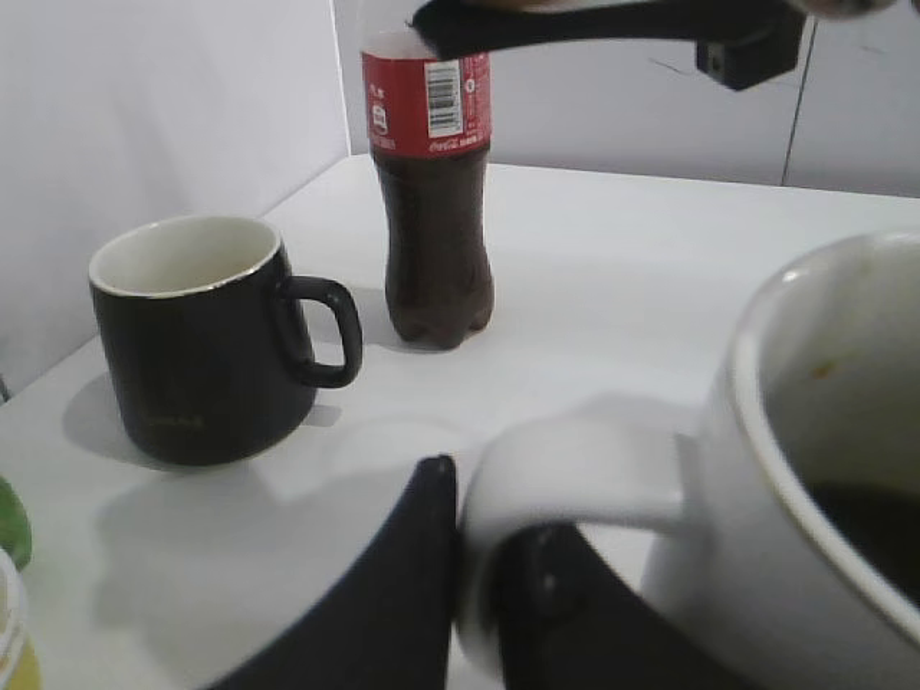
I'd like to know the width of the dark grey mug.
about 0.107 m
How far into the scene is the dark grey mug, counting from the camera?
about 0.292 m
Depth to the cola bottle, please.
about 0.354 m
